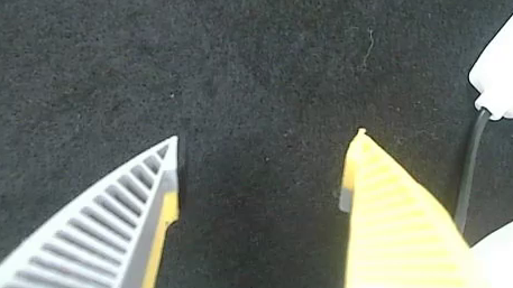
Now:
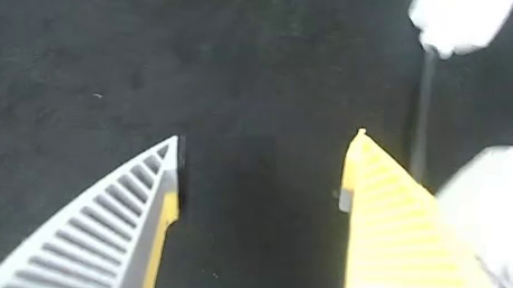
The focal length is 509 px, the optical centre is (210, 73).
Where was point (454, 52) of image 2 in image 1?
[504, 116]
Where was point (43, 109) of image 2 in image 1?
[117, 98]
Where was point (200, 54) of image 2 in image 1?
[271, 72]
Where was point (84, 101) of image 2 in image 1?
[157, 98]
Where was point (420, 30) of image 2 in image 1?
[478, 93]
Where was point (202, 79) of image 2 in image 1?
[269, 96]
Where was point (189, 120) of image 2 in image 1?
[251, 134]
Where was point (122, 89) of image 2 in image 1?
[194, 92]
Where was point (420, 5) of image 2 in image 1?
[482, 64]
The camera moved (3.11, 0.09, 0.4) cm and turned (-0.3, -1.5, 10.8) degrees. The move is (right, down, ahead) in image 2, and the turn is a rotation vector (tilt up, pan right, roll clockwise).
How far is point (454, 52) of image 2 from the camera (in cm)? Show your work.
Match in image 1: (504, 116)
Lens distortion: small
With the camera's turn undone = (504, 116) rotated by (0.3, 1.5, -10.8) degrees = (525, 56)
Disparity in x = 525 - 454 = 71 px
Pixels from centre = 525 - 210 = 315 px
Depth = (focal length * move right - pixels from centre * move ahead) / disparity = (509 * 3.11 - 315 * 0.4) / 71 = (1582.99 - 126) / 71 = 1456.99 / 71 = 20.5 cm
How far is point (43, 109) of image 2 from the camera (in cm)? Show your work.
Match in image 1: (117, 98)
Lens distortion: small
With the camera's turn undone = (117, 98) rotated by (0.3, 1.5, -10.8) degrees = (137, 111)
Disparity in x = 137 - 43 = 94 px
Pixels from centre = 137 - 210 = -73 px
Depth = (focal length * move right - pixels from centre * move ahead) / disparity = (509 * 3.11 - (-73) * 0.4) / 94 = (1582.99 - (-29.2)) / 94 = 1612.19 / 94 = 17.2 cm
